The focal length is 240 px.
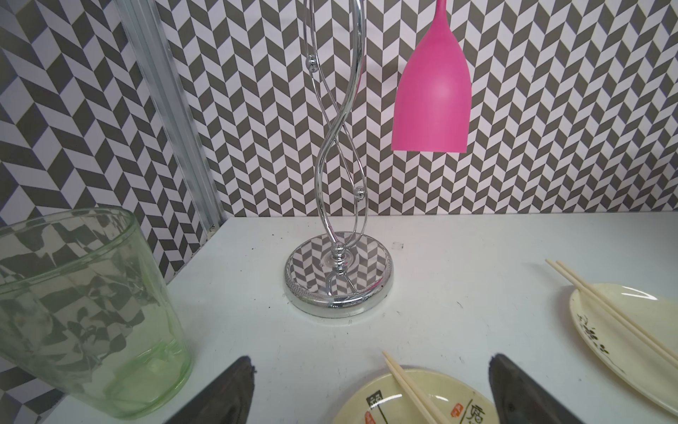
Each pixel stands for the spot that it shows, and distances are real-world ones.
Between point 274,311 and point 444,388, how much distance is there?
0.198 m

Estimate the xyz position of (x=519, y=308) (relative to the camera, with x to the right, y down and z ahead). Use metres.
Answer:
(0.193, 0.090, 0.289)

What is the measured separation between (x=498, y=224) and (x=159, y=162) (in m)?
0.584

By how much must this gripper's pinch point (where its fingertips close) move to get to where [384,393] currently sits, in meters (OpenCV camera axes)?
(0.020, 0.082, 0.108)

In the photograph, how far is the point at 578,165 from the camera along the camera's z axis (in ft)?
1.491

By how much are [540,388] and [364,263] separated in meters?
0.261

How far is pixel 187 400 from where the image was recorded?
0.675 feet

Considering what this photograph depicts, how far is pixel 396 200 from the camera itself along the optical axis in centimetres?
48.7

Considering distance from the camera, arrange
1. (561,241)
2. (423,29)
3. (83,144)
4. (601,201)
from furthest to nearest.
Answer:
1. (601,201)
2. (561,241)
3. (423,29)
4. (83,144)

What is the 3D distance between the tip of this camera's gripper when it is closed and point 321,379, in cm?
15.5

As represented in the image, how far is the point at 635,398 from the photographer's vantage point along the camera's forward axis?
205mm

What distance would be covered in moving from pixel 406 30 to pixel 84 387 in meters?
0.490

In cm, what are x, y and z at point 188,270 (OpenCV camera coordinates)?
(-25.3, 5.8, 34.8)

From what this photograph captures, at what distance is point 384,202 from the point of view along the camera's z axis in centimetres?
48.6

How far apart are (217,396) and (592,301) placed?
391mm

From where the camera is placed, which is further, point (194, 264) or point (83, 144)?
point (194, 264)

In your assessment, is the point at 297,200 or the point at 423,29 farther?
the point at 297,200

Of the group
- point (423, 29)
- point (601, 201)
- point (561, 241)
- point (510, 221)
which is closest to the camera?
point (423, 29)

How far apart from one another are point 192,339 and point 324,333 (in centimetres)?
14.1

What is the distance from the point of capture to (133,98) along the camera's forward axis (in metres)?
0.328

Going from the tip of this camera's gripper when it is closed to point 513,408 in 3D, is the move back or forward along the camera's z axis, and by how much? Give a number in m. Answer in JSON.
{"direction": "back", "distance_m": 0.019}

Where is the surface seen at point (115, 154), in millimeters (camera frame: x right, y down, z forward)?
(-315, -89, 304)

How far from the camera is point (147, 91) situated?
350 millimetres

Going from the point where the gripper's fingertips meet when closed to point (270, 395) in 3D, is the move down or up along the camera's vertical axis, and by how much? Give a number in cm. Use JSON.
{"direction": "down", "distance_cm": 8.9}

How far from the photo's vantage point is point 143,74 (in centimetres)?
33.8

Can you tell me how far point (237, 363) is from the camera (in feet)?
0.287

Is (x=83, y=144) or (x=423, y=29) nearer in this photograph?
(x=83, y=144)
